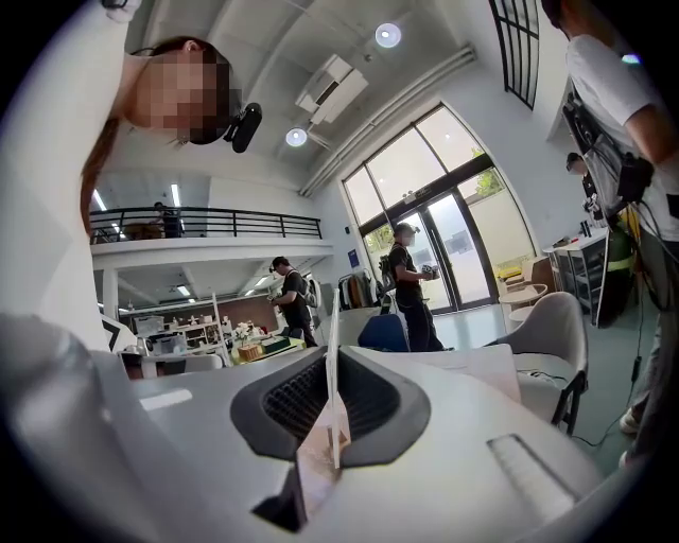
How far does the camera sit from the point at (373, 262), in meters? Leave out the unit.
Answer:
4.271
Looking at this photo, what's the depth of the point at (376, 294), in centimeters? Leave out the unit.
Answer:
348.4
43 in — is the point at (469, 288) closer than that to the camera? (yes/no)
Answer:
No.
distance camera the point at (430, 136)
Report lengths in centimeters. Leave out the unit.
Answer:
277.2
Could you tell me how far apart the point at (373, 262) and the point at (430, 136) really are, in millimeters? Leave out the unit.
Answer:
3451
